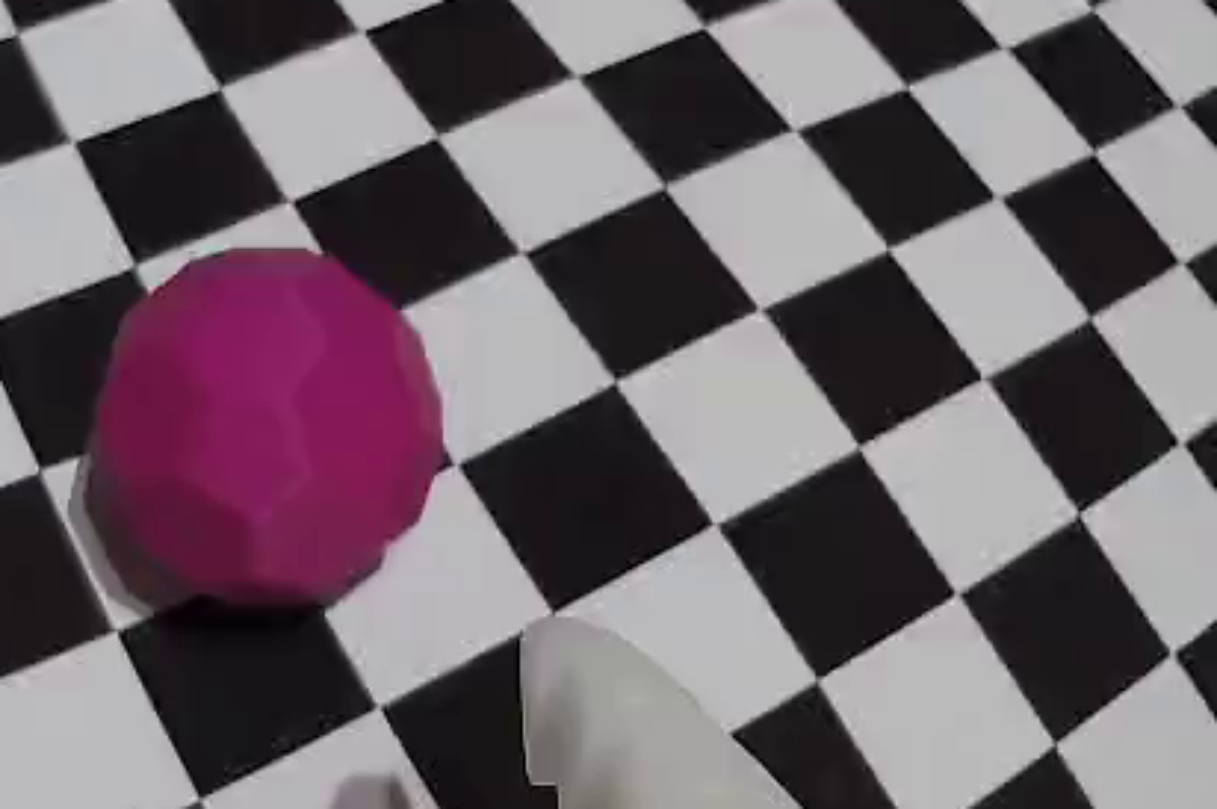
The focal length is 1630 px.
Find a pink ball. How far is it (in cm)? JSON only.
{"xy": [267, 420], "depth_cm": 14.1}
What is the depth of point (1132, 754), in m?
0.156
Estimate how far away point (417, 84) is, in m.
0.200
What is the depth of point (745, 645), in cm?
16.2
